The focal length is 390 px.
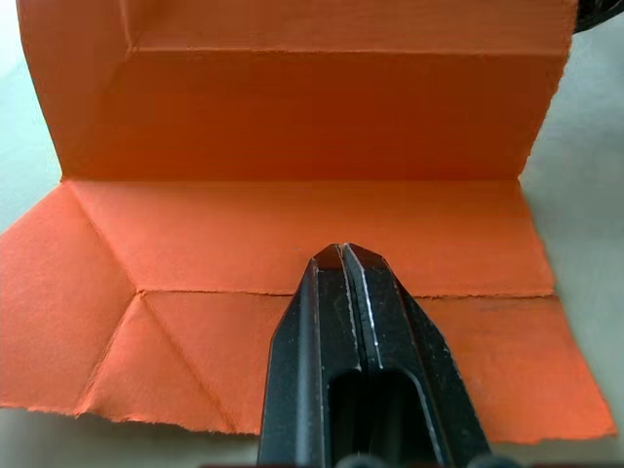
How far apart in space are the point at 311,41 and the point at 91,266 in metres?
0.08

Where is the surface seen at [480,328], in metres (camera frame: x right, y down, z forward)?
(0.040, 0.023, 0.090)

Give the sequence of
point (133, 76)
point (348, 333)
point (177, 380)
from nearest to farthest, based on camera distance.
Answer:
point (348, 333), point (177, 380), point (133, 76)

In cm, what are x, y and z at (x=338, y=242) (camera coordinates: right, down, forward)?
(0.7, 0.3, 10.6)

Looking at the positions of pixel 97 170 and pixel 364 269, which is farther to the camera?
pixel 97 170

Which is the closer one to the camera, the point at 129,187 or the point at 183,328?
the point at 183,328

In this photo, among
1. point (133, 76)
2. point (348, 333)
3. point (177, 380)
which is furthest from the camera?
point (133, 76)

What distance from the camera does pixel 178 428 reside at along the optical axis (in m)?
0.08

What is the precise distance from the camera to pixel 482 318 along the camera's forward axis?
9.2 cm

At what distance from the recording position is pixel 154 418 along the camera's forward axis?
0.08 m

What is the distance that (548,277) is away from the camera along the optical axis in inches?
4.07

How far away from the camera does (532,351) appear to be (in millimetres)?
88

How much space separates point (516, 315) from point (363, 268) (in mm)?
46

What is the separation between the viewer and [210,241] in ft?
0.36

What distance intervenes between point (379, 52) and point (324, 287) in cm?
6.8

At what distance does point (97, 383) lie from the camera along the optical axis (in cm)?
8.1

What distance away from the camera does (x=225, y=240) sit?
0.11 metres

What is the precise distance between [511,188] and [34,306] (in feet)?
0.46

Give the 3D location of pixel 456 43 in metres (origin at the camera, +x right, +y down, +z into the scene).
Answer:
(0.037, -0.049, 0.099)

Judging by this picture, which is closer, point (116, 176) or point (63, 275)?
point (63, 275)

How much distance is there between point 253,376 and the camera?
0.08 m

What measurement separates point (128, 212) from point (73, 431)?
0.06 meters
